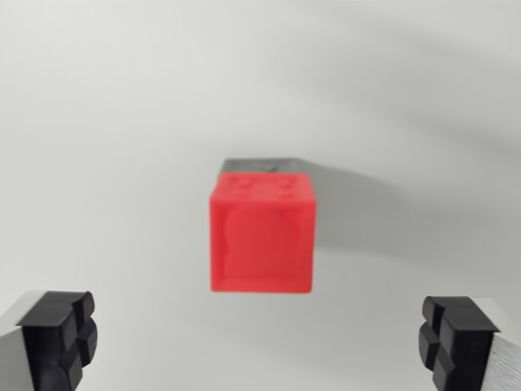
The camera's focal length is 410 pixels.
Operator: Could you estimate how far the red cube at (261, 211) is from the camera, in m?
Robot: 0.206 m
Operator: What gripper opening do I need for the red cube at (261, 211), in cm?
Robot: 5.2 cm
